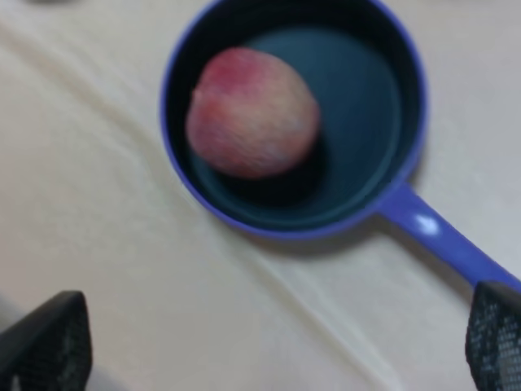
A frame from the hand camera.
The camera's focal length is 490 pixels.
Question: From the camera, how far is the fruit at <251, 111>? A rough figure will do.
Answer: 242 mm

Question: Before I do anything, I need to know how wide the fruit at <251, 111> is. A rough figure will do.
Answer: 68 mm

